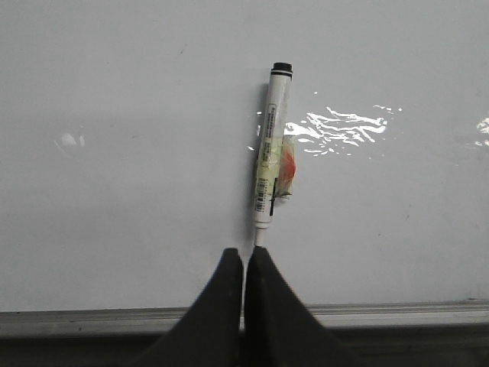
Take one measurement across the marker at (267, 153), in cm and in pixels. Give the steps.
Actual size ≈ 1.4 cm
Edge pixels: (259, 152), (280, 155)
Size in the image = √((280 - 259)² + (155 - 152)²) = 21 px
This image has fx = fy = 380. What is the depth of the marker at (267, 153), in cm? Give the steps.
Distance = focal length × actual size / size in the image = 380 × 1.4 / 21 = 25.3 cm
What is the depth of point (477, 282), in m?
0.30
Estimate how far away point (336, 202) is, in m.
0.29
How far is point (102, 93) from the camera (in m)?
0.27
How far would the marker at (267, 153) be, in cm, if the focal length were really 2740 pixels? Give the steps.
Distance = focal length × actual size / size in the image = 2740 × 1.4 / 21 = 182.7 cm
